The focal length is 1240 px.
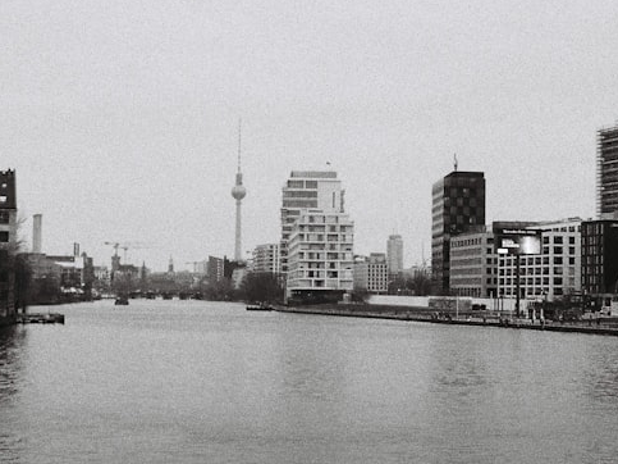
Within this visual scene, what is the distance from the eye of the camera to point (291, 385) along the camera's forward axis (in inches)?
2561

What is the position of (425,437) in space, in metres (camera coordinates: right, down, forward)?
(4.01, 7.13, 43.73)

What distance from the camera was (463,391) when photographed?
63363 millimetres

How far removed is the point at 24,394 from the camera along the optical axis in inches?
2205

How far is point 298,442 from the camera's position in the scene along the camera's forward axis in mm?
41616

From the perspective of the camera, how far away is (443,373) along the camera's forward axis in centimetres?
7639

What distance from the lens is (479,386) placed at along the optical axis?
220 feet

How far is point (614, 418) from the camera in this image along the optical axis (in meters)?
51.4

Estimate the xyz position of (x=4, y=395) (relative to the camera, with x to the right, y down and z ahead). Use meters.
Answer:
(-13.73, 7.37, 55.24)

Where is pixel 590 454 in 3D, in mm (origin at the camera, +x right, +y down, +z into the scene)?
(8947, 7084, 40648)

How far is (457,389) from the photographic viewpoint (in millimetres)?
64890

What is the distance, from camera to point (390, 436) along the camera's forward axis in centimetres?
4401
